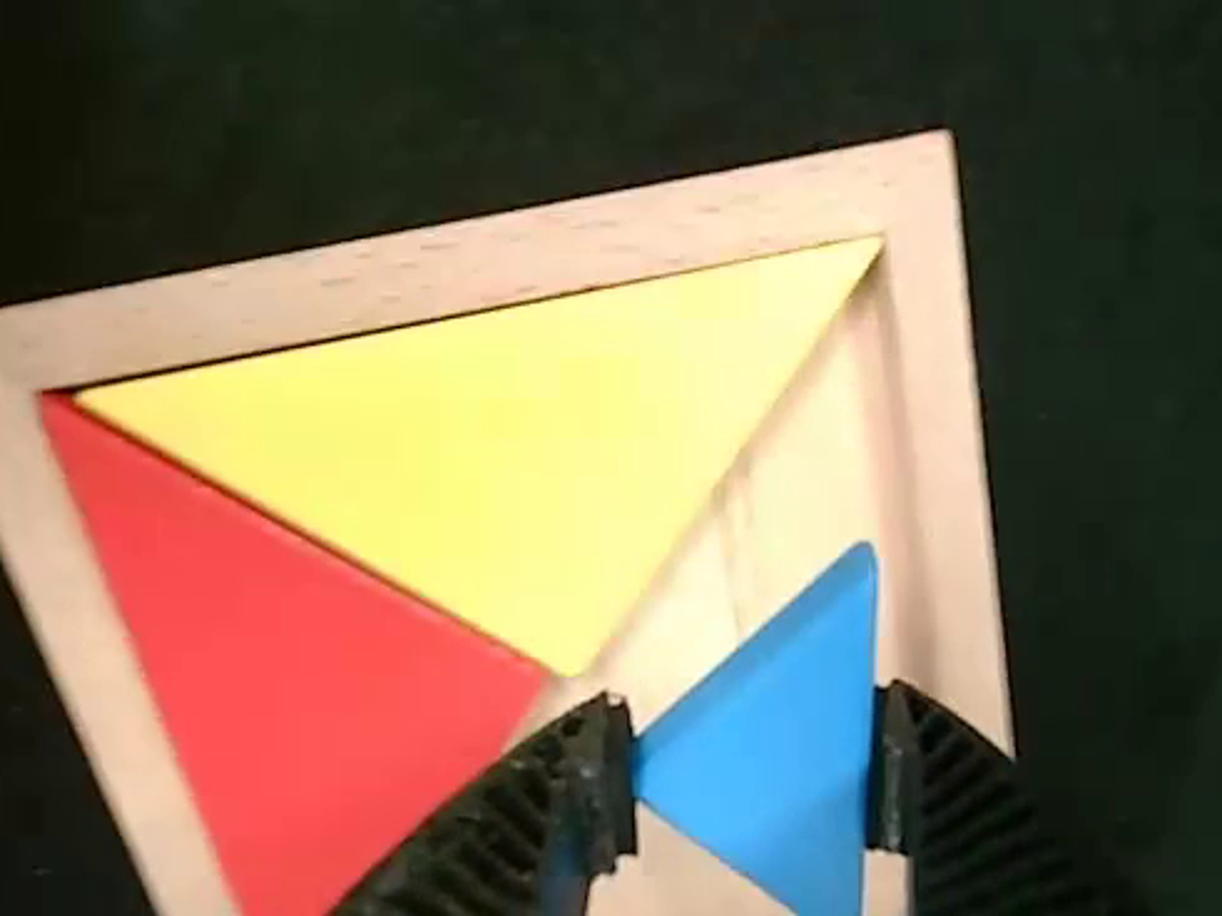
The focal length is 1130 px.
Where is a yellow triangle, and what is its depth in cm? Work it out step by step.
Pixel: (513, 461)
Edges: (478, 315), (545, 662)
Span in the image = sqrt((545 - 478)^2 + (662 - 315)^2) = 353 px
Physical span ≈ 4.7 cm
Depth = focal length * physical span / span in the image = 1130 * 4.7 / 353 = 15.0 cm
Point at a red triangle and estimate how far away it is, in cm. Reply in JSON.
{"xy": [329, 708], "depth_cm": 15.4}
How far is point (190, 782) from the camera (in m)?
0.153
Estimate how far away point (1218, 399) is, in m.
0.167
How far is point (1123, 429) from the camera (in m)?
0.165
